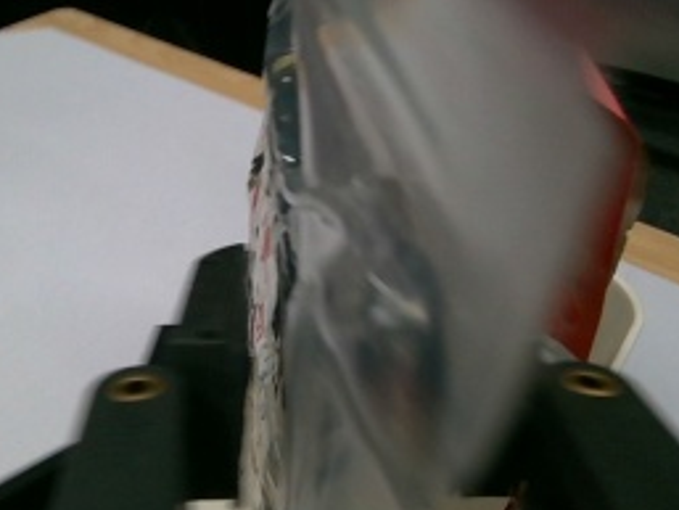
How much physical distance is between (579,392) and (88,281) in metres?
0.326

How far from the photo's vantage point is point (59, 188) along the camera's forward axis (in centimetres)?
40.4

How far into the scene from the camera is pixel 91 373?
0.963ft

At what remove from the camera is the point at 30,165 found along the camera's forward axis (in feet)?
1.386

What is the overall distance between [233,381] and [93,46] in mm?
611

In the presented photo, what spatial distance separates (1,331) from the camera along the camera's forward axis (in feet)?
1.014

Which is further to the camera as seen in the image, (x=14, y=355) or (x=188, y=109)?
(x=188, y=109)

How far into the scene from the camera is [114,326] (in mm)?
319

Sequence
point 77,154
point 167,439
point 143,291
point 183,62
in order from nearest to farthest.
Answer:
point 167,439, point 143,291, point 77,154, point 183,62

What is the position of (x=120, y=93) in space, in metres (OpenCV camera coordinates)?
(-0.203, -0.149, 0.510)

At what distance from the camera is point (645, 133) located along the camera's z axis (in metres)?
1.804

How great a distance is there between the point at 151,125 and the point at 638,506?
18.82 inches

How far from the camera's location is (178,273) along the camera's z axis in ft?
1.158

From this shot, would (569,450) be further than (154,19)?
No

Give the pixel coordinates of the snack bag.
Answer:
(352, 262)

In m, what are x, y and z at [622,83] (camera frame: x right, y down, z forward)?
(0.916, -0.562, 1.975)

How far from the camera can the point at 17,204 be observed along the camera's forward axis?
0.389 m

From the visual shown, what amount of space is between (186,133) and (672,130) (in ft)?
5.846
